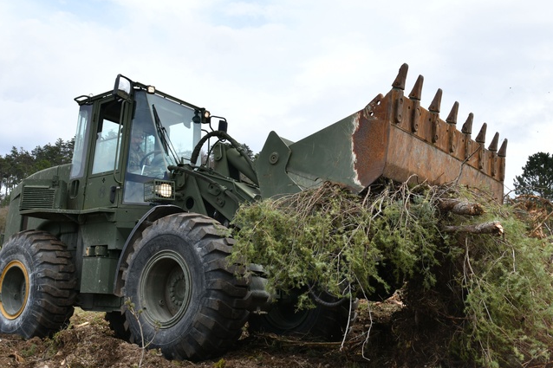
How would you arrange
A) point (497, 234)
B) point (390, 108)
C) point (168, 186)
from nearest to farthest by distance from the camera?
point (497, 234) < point (390, 108) < point (168, 186)

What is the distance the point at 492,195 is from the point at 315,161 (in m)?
1.40

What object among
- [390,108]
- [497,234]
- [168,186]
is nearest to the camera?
[497,234]

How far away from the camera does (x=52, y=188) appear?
7722mm

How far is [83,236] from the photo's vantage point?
733cm

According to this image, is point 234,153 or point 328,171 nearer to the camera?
point 328,171

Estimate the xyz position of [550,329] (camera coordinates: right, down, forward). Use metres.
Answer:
(1.68, 0.89, 3.87)

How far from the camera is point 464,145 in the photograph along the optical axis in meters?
5.54

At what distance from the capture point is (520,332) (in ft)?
12.6

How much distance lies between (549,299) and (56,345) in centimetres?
460

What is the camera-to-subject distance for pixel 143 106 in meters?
7.08

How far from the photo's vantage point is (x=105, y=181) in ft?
23.5

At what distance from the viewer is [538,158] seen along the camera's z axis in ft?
83.3

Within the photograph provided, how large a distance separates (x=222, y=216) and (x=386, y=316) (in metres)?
2.21

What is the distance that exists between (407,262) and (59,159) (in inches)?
1991

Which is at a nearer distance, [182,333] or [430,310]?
[430,310]

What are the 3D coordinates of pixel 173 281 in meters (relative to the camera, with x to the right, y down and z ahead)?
(-0.99, 0.94, 5.77)

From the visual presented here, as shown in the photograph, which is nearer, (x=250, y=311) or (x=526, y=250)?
(x=526, y=250)

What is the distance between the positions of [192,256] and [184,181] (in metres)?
1.73

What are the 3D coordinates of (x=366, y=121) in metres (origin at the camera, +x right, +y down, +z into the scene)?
(0.67, -0.47, 4.57)

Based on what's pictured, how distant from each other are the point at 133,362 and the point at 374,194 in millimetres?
2356

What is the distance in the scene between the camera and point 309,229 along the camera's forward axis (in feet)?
13.2

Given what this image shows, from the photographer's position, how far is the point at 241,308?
5071mm
